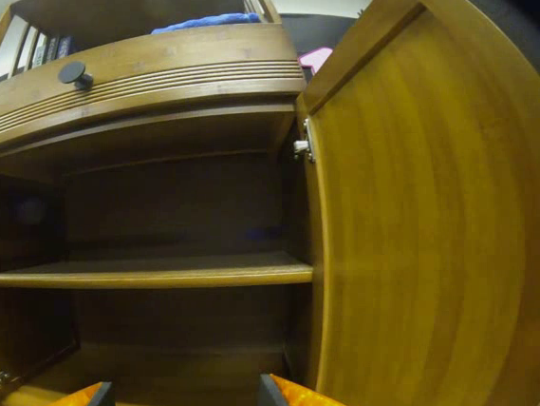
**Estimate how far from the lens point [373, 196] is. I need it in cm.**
21 cm

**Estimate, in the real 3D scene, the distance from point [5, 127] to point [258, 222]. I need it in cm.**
57 cm

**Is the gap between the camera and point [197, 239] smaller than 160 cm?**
yes

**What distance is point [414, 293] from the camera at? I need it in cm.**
16 cm

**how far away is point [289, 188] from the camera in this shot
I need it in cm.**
53 cm

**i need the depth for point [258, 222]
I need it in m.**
0.71 m

